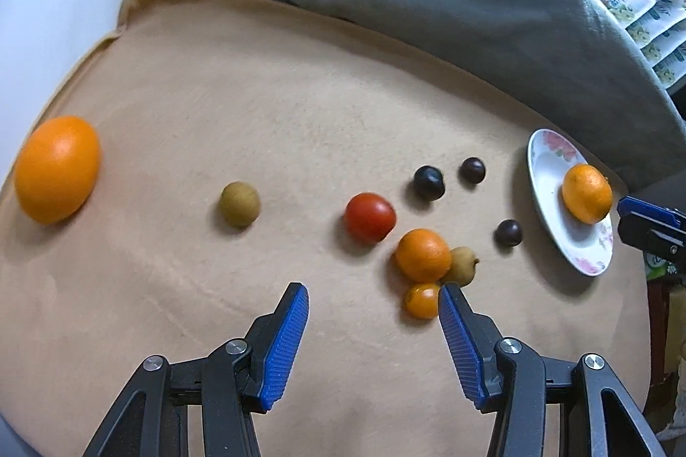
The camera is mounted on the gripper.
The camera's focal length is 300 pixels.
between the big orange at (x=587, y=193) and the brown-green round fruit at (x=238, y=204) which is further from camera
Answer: the big orange
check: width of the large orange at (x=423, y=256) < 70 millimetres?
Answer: yep
